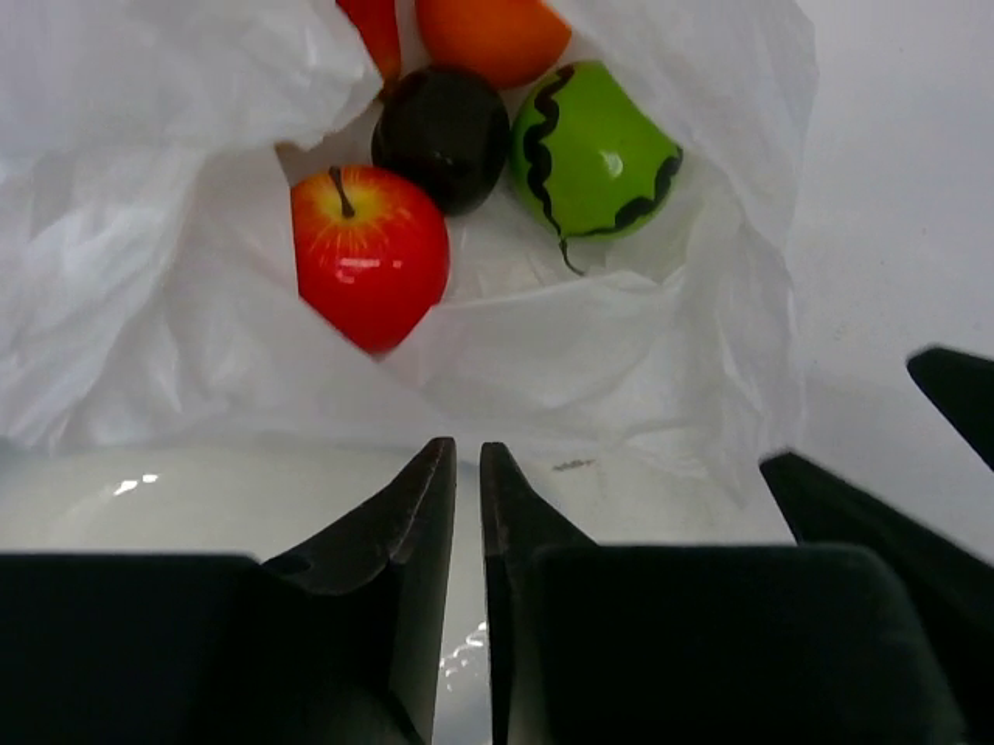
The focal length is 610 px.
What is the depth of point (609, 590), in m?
0.032
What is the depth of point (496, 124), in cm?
27.6
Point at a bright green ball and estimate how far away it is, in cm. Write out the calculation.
Pixel: (595, 166)
Edges: (527, 99), (642, 224)
Apparent span = √((642 − 527)² + (224 − 99)²) = 170 px
Real span ≈ 7.8 cm
Distance = focal length × real span ÷ apparent span = 610 × 7.8 ÷ 170 = 28.0 cm
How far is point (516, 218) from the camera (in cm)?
33.4
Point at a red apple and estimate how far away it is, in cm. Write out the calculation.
Pixel: (370, 239)
Edges: (365, 166), (380, 352)
Apparent span = √((380 − 365)² + (352 − 166)²) = 187 px
Real span ≈ 7.7 cm
Distance = focal length × real span ÷ apparent span = 610 × 7.7 ÷ 187 = 25.1 cm
